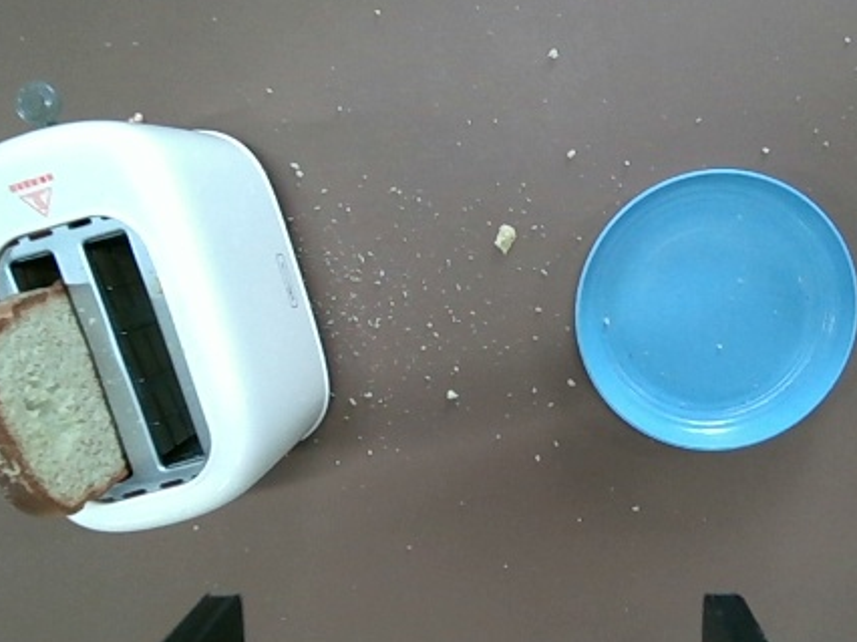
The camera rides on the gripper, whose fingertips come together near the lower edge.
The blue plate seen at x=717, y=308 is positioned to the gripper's right.
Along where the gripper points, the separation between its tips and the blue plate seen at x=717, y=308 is 0.40 m.
